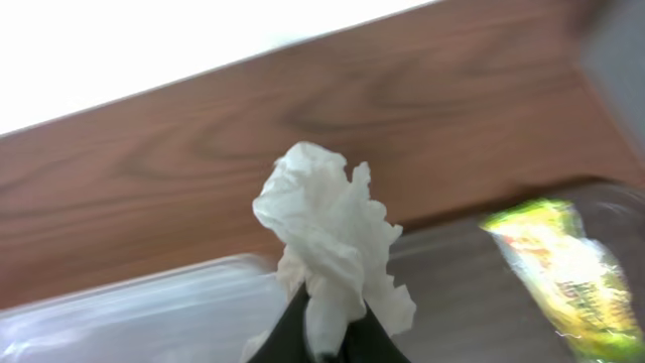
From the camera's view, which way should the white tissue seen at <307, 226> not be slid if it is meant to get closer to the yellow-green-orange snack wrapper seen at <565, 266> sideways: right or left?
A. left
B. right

A

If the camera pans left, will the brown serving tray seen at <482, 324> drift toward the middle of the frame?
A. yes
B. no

B

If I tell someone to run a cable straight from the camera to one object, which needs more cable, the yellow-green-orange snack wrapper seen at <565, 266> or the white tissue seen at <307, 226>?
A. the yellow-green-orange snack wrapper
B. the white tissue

A

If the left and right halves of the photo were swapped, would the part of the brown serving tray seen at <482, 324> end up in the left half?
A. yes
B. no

A

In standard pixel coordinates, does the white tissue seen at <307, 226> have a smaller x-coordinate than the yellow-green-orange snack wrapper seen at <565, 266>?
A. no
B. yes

B

